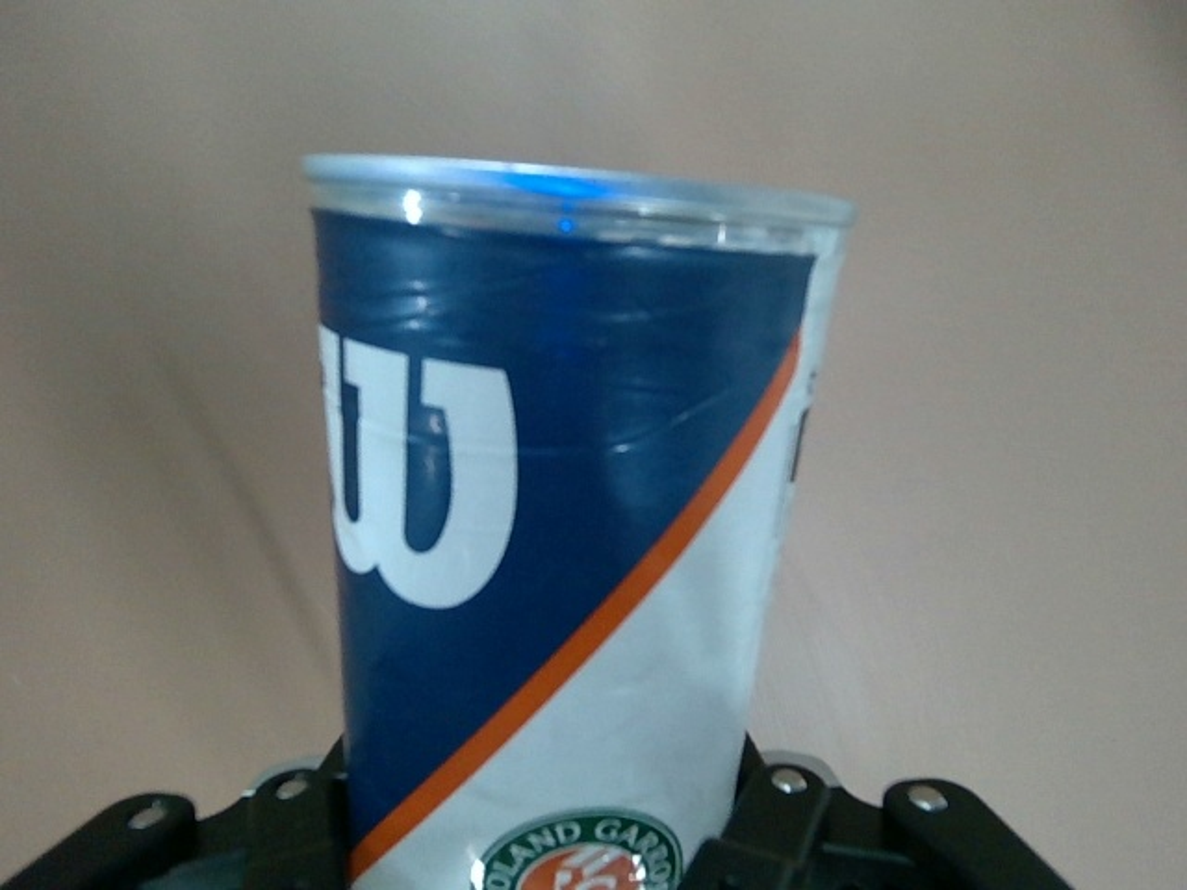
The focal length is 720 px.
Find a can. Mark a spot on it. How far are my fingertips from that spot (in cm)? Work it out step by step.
Where the fingertips would meet: at (550, 709), depth ≈ 16.4 cm
Can: at (570, 356), depth ≈ 8.3 cm
Ahead = object depth - fingertip depth = 8.3 - 16.4 = -8.1 cm
Right of the fingertips ≈ 0.8 cm
Down from the fingertips ≈ -7.0 cm
Total distance = √(ahead² + right² + down²) = √((-8.1)² + 0.8² + (-7.0)²) = 10.7 cm
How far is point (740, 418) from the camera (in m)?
0.093
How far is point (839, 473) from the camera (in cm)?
26.9
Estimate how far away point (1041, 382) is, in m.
0.261
